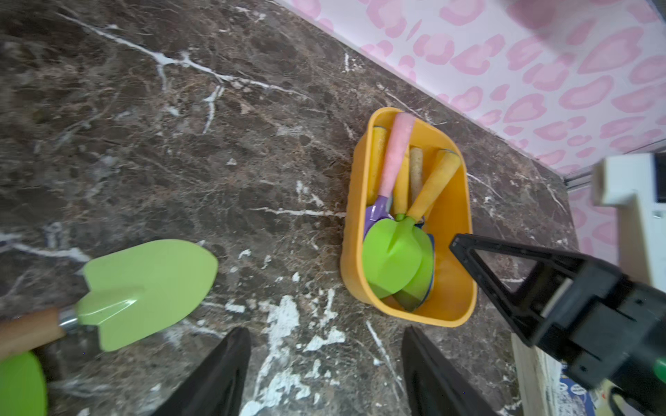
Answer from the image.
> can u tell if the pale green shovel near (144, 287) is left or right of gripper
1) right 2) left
2)
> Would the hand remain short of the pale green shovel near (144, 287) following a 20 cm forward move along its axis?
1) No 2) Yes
1)
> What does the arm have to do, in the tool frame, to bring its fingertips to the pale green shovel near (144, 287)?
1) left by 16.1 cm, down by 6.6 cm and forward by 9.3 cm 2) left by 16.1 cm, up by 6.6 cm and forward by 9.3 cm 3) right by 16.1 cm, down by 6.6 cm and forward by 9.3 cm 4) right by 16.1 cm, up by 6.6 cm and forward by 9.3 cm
1)
